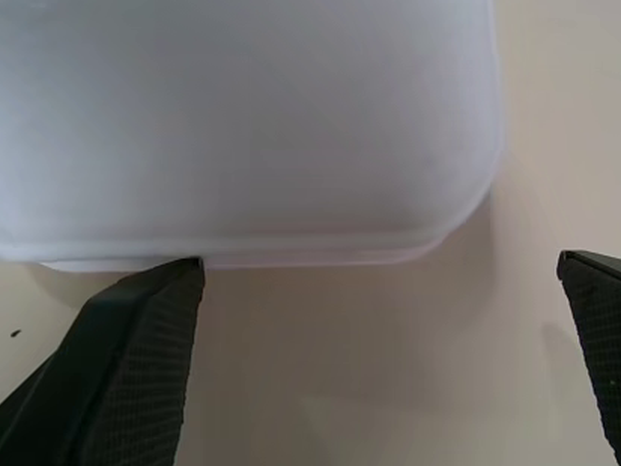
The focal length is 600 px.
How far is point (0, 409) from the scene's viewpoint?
2.42 inches

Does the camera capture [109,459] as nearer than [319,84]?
Yes

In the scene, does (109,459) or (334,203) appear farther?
(334,203)

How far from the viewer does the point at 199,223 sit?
0.087 meters

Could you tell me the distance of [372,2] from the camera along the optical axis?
93 millimetres

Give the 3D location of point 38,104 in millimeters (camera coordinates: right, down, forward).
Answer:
(-40, -19, 89)

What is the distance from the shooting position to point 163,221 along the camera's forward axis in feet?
0.287

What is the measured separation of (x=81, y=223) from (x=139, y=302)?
0.021m

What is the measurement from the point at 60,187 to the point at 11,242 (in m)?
0.010

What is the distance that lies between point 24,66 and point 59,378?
0.167 feet

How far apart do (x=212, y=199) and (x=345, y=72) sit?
0.091ft

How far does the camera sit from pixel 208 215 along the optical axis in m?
0.088

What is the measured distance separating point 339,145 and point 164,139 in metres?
0.026

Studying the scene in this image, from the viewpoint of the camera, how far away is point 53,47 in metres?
0.090

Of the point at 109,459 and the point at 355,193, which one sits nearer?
the point at 109,459

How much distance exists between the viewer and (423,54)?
92 mm

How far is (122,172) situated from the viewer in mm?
88

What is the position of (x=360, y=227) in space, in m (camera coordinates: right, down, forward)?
(0.007, -0.001, 0.087)

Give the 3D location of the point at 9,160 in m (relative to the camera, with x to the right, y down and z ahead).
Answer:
(-0.043, -0.011, 0.087)

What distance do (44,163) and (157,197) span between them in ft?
0.056

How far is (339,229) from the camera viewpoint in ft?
0.286
